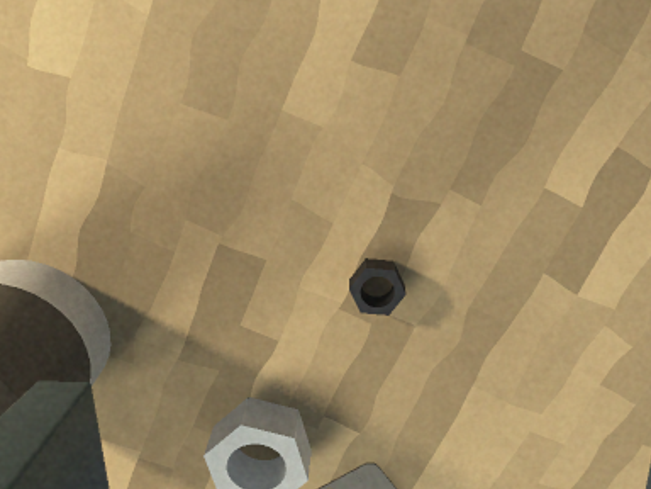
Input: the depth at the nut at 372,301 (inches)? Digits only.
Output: 6.9
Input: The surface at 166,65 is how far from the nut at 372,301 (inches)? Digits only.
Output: 3.0
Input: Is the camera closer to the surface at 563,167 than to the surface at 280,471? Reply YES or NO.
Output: YES.
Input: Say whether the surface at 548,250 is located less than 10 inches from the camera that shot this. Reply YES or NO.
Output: YES.
